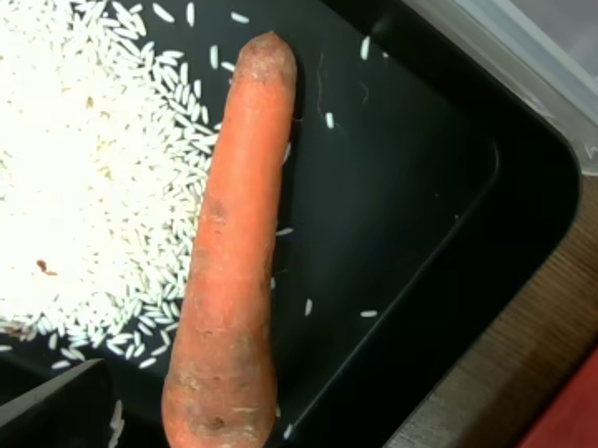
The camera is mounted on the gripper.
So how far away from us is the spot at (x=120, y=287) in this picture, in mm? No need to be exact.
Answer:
200 mm
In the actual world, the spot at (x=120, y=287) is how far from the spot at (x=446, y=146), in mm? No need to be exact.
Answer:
124 mm
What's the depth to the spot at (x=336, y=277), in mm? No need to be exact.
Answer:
204 mm
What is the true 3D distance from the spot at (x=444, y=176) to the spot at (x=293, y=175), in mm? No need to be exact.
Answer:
54 mm
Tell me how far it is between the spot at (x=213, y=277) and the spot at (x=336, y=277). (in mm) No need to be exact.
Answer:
50 mm
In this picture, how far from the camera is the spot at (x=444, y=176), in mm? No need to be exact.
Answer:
189 mm
